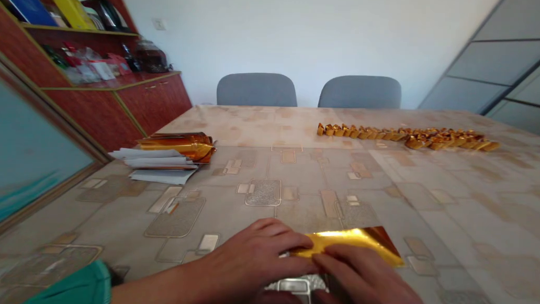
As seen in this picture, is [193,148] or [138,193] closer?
[138,193]

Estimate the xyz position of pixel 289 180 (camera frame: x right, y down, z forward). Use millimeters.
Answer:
(44, 82, 363)

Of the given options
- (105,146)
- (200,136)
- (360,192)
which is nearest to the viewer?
(360,192)

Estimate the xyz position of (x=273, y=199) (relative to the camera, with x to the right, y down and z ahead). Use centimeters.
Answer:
(0.7, 11.7, 32.4)

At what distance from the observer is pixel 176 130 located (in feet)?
1.830

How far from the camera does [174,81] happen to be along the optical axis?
1485mm

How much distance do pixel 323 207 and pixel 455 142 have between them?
509mm

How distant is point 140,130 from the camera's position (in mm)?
1227

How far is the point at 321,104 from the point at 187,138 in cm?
65.5

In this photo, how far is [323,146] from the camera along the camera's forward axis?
47.3 centimetres

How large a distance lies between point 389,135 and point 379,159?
144 millimetres

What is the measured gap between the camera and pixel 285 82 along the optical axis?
0.796 meters

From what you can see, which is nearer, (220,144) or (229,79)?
(220,144)

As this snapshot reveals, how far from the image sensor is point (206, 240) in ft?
0.873

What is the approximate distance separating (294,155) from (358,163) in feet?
0.536

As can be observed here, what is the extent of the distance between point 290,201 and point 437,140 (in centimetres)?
50.5

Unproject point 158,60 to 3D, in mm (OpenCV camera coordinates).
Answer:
(-928, -1006, 1339)

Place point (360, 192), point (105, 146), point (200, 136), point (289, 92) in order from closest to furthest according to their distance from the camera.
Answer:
point (360, 192) → point (200, 136) → point (289, 92) → point (105, 146)

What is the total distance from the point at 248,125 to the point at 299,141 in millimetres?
206

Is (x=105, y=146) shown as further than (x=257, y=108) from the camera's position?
Yes

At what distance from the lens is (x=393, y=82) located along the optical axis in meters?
0.728

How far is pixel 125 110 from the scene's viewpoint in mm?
1093

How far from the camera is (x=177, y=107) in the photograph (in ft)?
5.257
